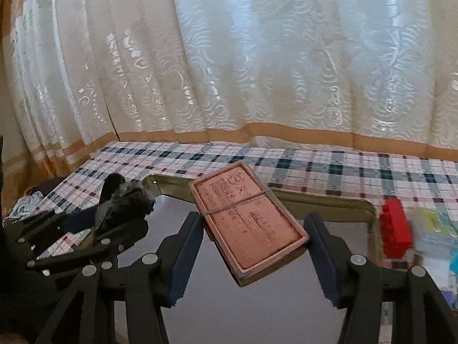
Query: Can the hand, opened 9 cm, get around the reddish-brown embossed box at x=248, y=223?
Result: yes
Query: depth from camera for the red block at x=394, y=230
Use centimeters. A rough figure will do.
Result: Roughly 18 cm from the viewpoint.
Query: Need depth of the plaid tablecloth at x=321, y=168 from the camera. Use centimeters. A rough figure will do.
Result: It's about 33 cm away.
Query: How far from the camera would you say the reddish-brown embossed box at x=248, y=223 is (centimeters)? A rough figure will do.
Result: The reddish-brown embossed box at x=248, y=223 sits about 11 cm away.
Query: Measure the red block at x=394, y=230 to the reddish-brown embossed box at x=248, y=223, straight line. Use centimeters. A rough figure will do.
Result: Around 16 cm, point to point.
